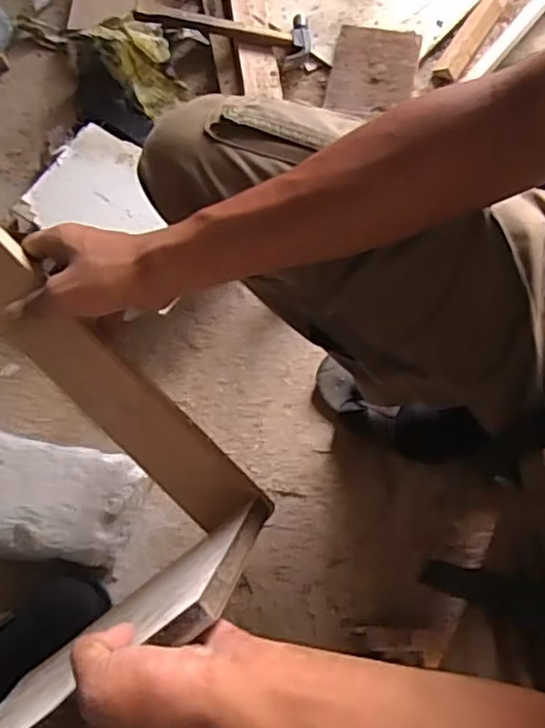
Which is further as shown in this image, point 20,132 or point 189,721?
point 20,132

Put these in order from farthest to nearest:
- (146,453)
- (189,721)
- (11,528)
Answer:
(11,528) → (146,453) → (189,721)

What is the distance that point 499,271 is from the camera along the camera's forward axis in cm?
43.6

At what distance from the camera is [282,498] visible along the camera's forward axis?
0.755 metres

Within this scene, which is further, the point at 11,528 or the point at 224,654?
the point at 11,528

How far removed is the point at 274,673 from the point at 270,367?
45.5 centimetres

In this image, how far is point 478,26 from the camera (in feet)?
2.855

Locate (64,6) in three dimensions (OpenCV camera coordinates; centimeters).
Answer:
(-33.6, -58.1, 99.4)

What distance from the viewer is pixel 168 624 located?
0.385m

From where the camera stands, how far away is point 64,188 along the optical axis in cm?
79.4

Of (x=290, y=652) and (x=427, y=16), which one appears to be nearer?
(x=290, y=652)

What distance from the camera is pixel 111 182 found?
790mm

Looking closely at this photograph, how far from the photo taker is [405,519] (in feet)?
2.428

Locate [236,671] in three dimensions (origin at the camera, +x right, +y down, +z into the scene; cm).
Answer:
(-1.7, 15.4, 36.5)

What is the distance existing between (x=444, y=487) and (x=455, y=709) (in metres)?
0.415

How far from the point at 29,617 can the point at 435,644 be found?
395 millimetres

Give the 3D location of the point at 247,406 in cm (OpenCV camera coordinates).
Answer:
(-2.6, 4.4, 78.4)

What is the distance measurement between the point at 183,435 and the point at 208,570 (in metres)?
0.122

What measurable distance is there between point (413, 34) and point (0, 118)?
616mm

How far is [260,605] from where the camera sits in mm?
725

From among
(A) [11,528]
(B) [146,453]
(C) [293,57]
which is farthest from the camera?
(C) [293,57]

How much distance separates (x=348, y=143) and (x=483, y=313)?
0.504 feet

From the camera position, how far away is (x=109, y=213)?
0.787 meters
